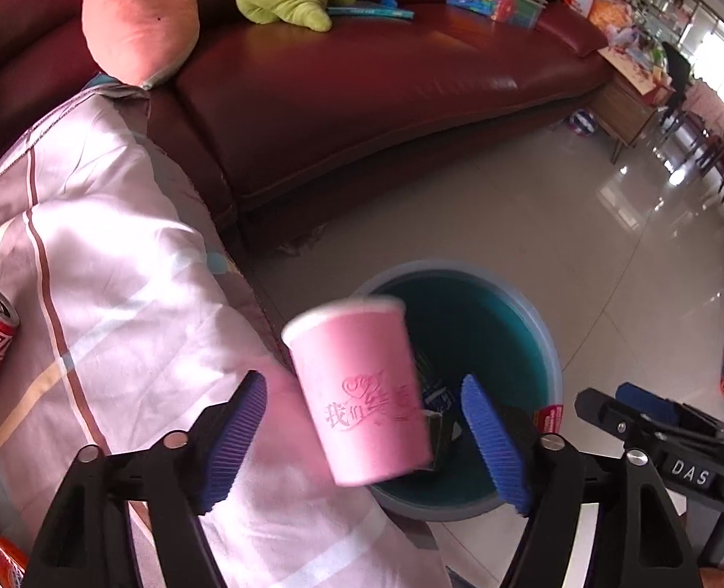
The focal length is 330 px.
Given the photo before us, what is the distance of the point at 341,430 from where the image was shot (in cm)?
14.1

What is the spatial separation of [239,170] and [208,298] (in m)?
0.277

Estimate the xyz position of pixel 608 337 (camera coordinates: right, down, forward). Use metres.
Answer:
(0.779, 0.137, 0.804)

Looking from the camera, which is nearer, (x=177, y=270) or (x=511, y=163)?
(x=177, y=270)

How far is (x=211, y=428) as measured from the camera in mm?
77

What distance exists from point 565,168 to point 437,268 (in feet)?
4.147

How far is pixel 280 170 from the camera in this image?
1.407 feet

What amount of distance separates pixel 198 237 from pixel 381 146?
426 millimetres

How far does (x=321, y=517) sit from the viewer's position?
0.148 metres

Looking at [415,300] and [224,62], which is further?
[224,62]

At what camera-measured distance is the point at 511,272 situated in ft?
2.768

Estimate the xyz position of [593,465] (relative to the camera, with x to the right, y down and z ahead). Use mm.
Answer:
(64, 47, 63)

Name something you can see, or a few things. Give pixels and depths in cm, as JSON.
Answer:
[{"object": "bin", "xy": [541, 332], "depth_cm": 28.3}, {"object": "pink cup", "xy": [359, 392], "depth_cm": 14.2}, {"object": "blanket", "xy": [108, 247], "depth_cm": 19.1}]

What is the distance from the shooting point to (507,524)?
57.0 centimetres

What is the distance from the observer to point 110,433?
14.7cm

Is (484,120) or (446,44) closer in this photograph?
(446,44)

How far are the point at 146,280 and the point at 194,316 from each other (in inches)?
2.02

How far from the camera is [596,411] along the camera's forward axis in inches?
5.40
